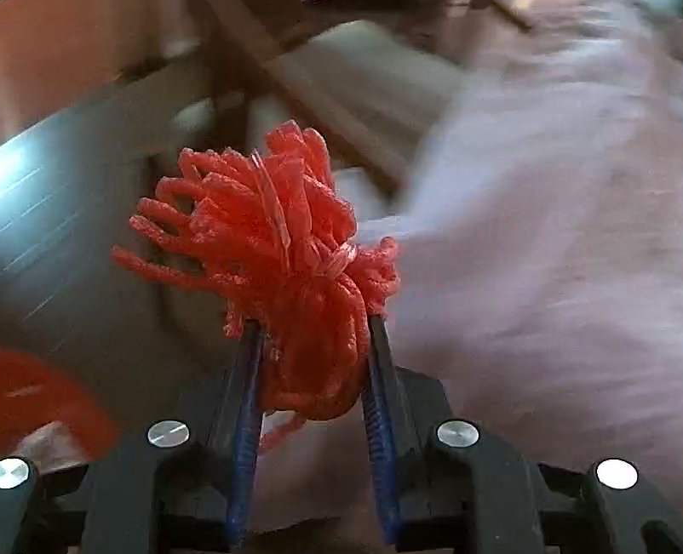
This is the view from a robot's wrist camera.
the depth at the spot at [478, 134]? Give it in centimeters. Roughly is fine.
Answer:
27cm.
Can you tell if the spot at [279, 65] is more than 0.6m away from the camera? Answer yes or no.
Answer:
No.
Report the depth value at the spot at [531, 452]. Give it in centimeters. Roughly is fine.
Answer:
18cm.
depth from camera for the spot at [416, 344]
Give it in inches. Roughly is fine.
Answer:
8in.
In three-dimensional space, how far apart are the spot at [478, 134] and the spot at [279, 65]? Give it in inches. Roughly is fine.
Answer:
11in.
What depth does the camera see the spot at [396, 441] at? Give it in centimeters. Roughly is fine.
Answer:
8cm.
